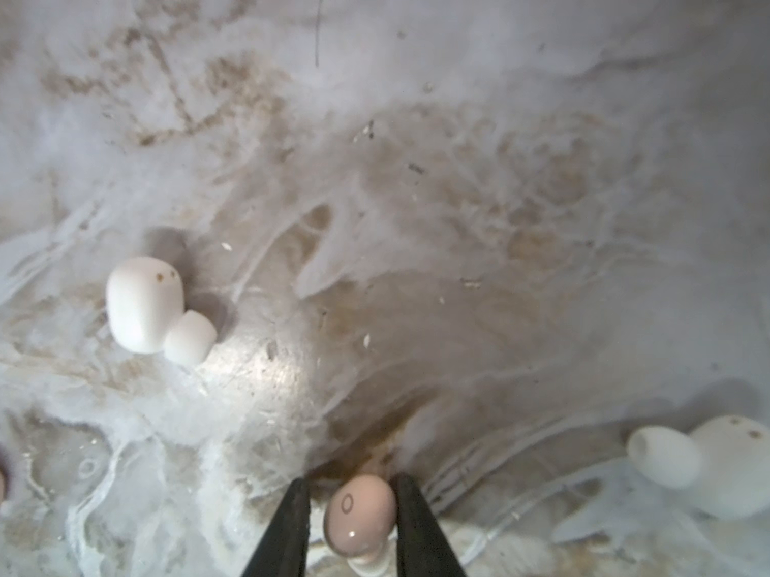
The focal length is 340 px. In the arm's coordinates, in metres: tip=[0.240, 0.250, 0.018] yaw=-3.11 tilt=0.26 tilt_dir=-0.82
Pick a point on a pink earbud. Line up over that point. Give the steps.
Pink earbud: pixel (361, 514)
Where the gripper would land: (349, 496)
Gap right in the picture ≈ 0.004 m
Gap up in the picture ≈ 0.003 m
Picture right, in the arm's axes = (cos(yaw), sin(yaw)) = (cos(-3.11), sin(-3.11)) = (-1.000, -0.032)
Picture up, in the arm's axes = (-sin(yaw), cos(yaw)) = (0.032, -1.000)
Move = gap right × picture right + gap up × picture up = 0.004 × (-1.000, -0.032) + 0.003 × (0.032, -1.000) = (-0.004, -0.003) m
Target = tip + move = (0.240, 0.250) + (-0.004, -0.003) = (0.236, 0.247) m
Distance to move = √((-0.004)² + (-0.003)²) = 0.005 m
Lined up already (within 0.02 m)? 0.005 < 0.02, so yes
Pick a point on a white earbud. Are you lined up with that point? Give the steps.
White earbud: pixel (738, 464)
Where the gripper would land: (349, 496)
Gap right in the picture ≈ 0.082 m
Gap up in the picture ≈ 0.024 m
Picture right, in the arm's axes = (cos(yaw), sin(yaw)) = (cos(-3.11), sin(-3.11)) = (-1.000, -0.032)
Picture up, in the arm's axes = (-sin(yaw), cos(yaw)) = (0.032, -1.000)
Move = gap right × picture right + gap up × picture up = 0.082 × (-1.000, -0.032) + 0.024 × (0.032, -1.000) = (-0.081, -0.027) m
Target = tip + move = (0.240, 0.250) + (-0.081, -0.027) = (0.159, 0.223) m
Distance to move = √((-0.081)² + (-0.027)²) = 0.085 m
Lined up (within 0.02 m)? 0.085 ≥ 0.02, so no
